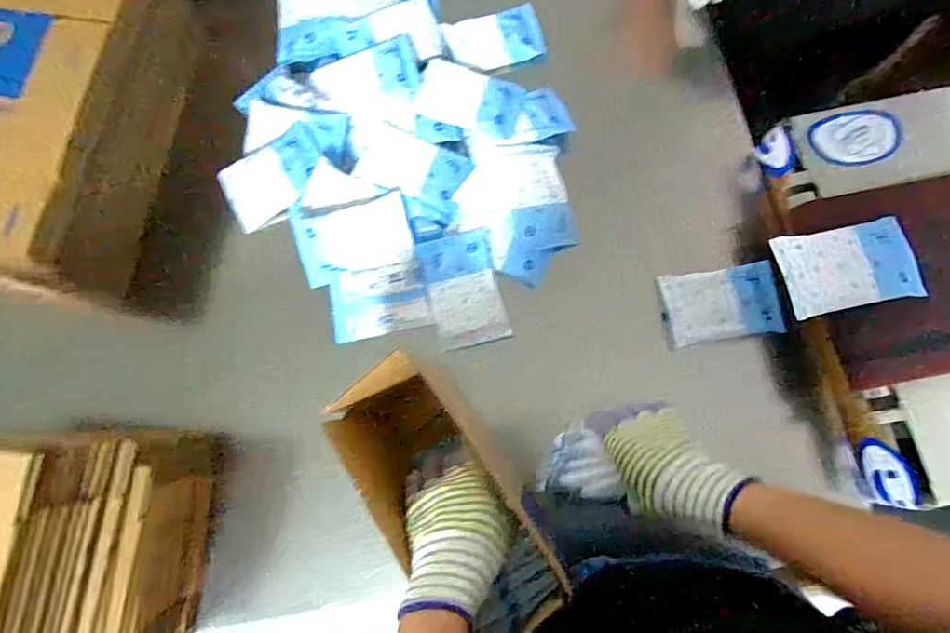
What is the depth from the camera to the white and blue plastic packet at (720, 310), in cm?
59.6
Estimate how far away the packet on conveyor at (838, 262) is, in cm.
51.4
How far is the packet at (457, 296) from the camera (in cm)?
60.8
